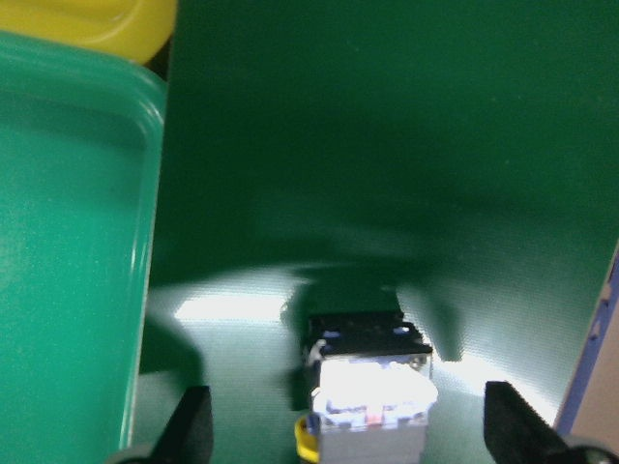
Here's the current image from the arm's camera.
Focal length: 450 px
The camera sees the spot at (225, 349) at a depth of 14.5 cm.
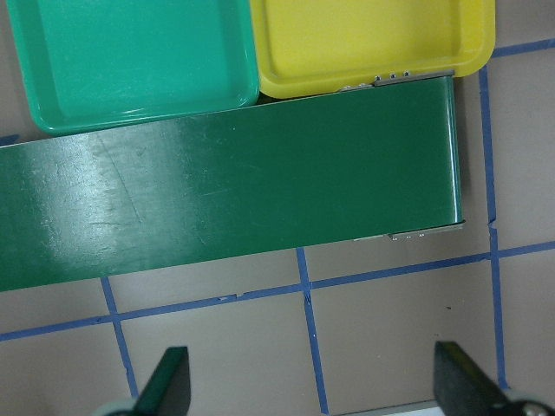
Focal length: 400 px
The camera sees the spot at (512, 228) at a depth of 49.6 cm.
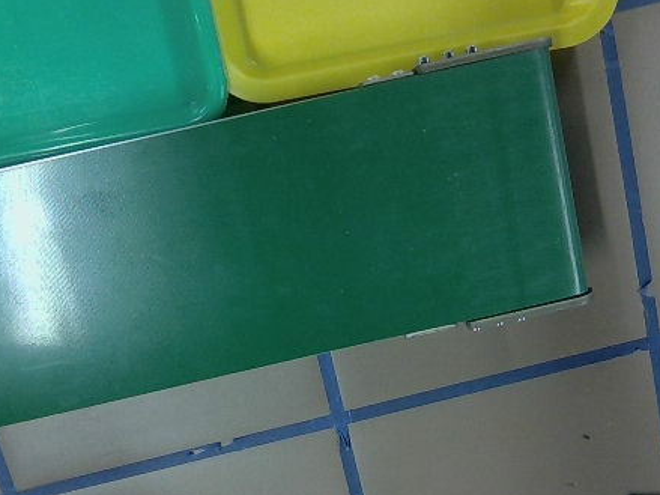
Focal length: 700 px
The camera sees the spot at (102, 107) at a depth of 46.6 cm.
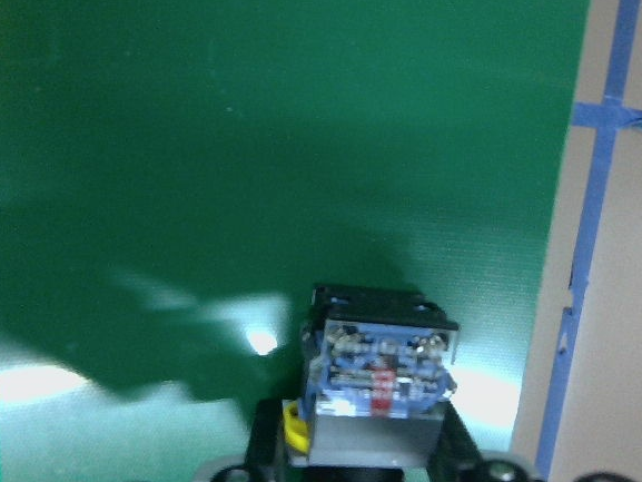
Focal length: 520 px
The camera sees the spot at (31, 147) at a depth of 11.9 cm.
